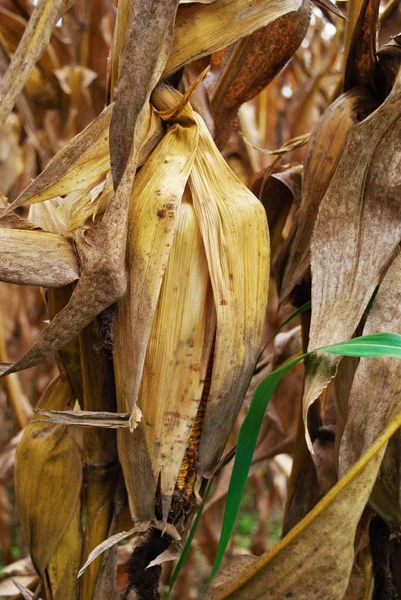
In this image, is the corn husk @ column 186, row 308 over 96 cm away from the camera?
No

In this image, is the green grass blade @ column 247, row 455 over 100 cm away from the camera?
No

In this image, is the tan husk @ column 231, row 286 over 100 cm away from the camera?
No

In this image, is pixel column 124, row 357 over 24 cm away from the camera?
Yes

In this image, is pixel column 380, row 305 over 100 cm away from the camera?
No

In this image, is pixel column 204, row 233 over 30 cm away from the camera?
Yes

